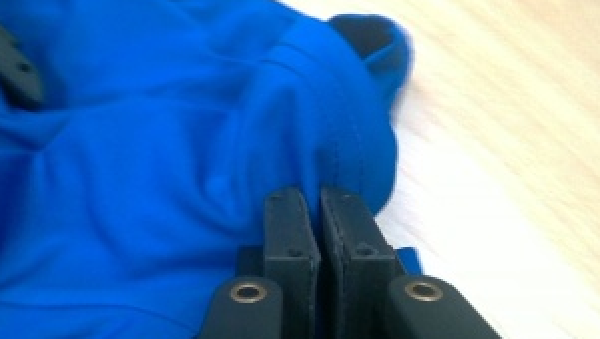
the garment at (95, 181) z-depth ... 12.9 cm
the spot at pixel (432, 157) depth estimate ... 15.6 cm
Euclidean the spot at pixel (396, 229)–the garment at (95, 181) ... 9.5 cm
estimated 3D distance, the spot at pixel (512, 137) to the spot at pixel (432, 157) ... 3.2 cm
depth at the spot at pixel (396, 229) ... 14.1 cm
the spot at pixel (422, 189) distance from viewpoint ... 15.0 cm
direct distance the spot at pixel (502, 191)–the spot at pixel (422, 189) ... 2.7 cm
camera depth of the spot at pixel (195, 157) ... 13.5 cm
